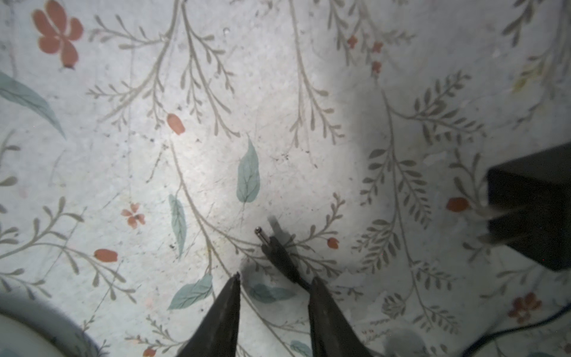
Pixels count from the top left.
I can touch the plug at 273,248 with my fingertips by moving 0.0 centimetres to the right, 1.3 centimetres up and 1.0 centimetres forward.
